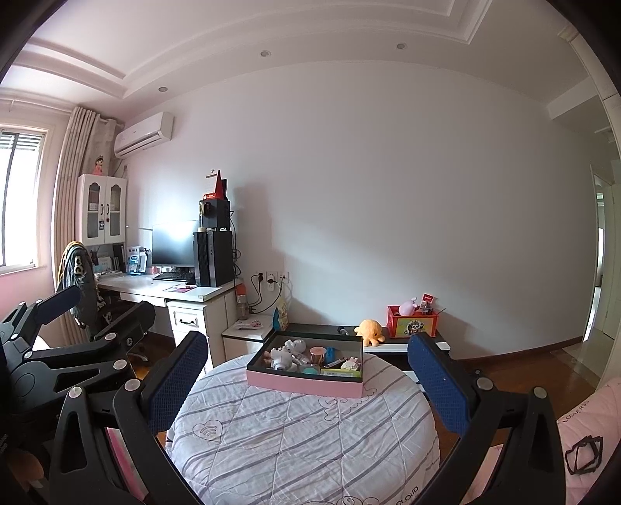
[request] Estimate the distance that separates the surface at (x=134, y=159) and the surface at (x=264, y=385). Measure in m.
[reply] 2.66
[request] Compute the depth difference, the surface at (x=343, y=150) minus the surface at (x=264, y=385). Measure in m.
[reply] 1.04
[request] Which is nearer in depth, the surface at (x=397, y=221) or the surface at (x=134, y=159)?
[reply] surface at (x=397, y=221)
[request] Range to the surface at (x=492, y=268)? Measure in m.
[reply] 1.45
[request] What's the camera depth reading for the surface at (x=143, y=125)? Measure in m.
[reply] 1.65
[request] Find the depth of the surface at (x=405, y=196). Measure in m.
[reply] 1.53
